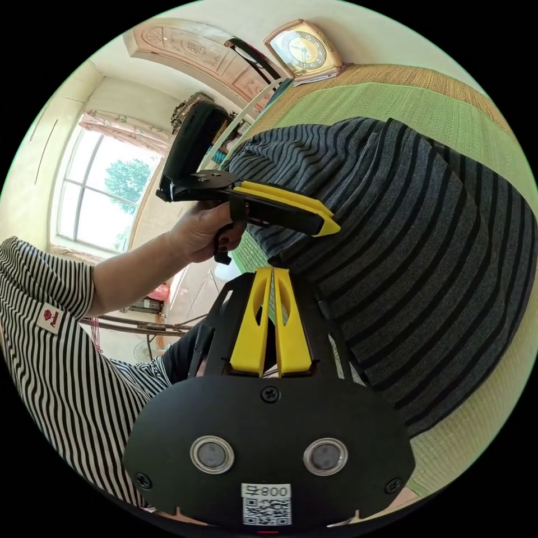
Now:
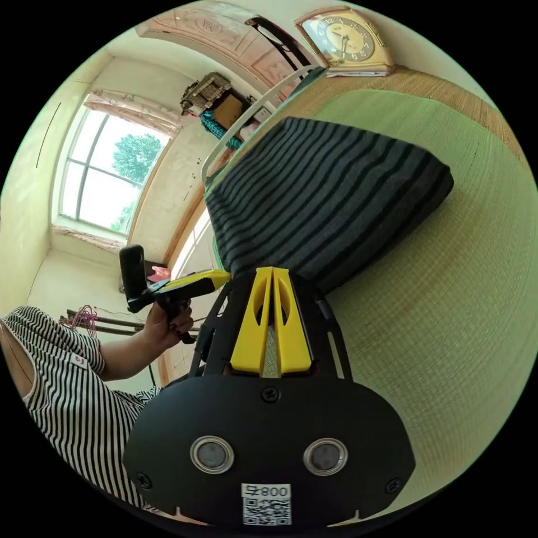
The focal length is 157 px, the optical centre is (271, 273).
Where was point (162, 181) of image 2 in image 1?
[156, 199]
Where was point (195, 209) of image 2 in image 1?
hidden
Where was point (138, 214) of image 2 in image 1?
[135, 232]
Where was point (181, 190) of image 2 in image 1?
[175, 207]
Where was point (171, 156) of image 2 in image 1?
hidden
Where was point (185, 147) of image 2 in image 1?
hidden
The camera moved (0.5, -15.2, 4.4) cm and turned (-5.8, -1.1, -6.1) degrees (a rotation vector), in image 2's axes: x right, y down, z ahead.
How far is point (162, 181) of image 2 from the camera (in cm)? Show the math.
Same point in image 1: (156, 199)
Lens distortion: too large to triangulate
Depth ≈ 154.6 cm
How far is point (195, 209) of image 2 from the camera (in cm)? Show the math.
Same point in image 1: hidden, so can't triangulate
Depth ≈ 203.2 cm
